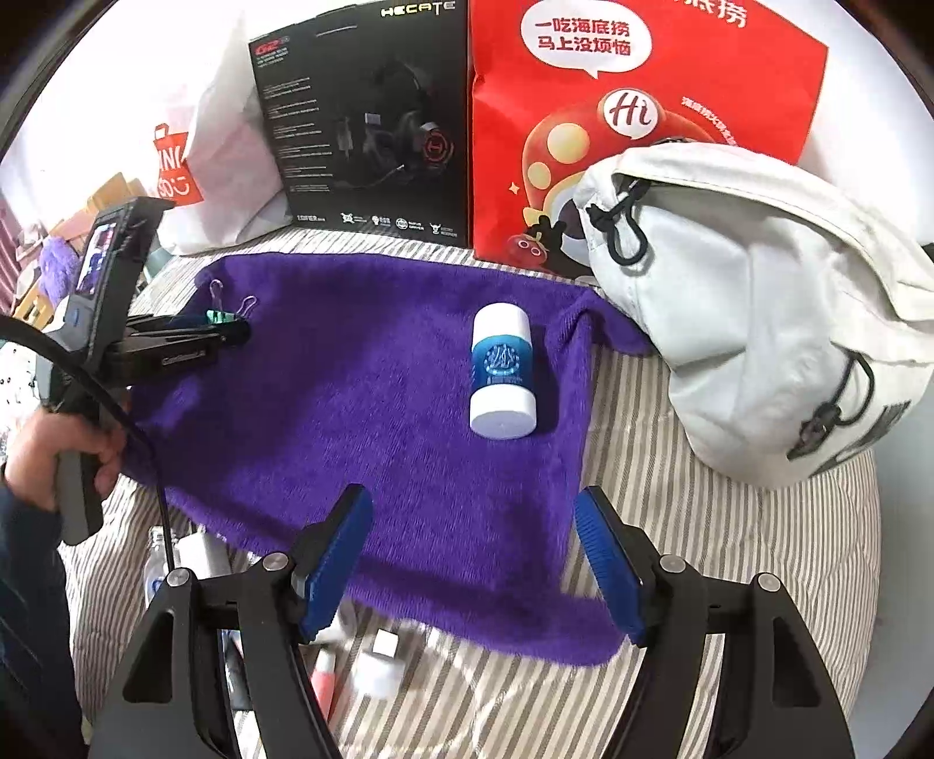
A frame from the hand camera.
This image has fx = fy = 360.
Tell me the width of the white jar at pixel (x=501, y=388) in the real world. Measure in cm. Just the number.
3.3
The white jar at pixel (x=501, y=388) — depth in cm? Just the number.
18.4
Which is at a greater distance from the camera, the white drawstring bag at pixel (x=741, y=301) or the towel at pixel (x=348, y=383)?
towel
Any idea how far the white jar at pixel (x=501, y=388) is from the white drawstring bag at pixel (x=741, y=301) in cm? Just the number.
13.1
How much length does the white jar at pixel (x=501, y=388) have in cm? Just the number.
8.2
